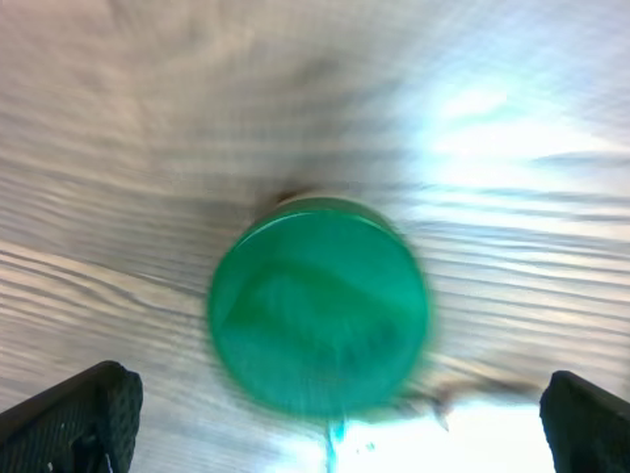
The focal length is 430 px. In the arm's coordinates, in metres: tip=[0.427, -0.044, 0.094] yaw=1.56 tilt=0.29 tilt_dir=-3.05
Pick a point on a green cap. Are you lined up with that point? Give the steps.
Green cap: at (319, 300)
Going straight down, the gripper lands at: (339, 347)
Offset right in the picture ≈ -0.005 m
Offset up in the picture ≈ 0.013 m
Picture right, in the arm's axes = (cos(yaw), sin(yaw)) = (cos(1.56), sin(1.56)) = (0.011, 1.000)
Picture up, in the arm's axes = (-sin(yaw), cos(yaw)) = (-1.000, 0.011)
Move = offset right × picture right + offset up × picture up = -0.005 × (0.011, 1.000) + 0.013 × (-1.000, 0.011) = (-0.013, -0.005) m
Goal = tip + move = (0.427, -0.044) + (-0.013, -0.005) = (0.414, -0.049) m
Length of the move = √((-0.013)² + (-0.005)²) = 0.014 m
Lined up (within 0.02 m)? 0.014 < 0.02, so yes
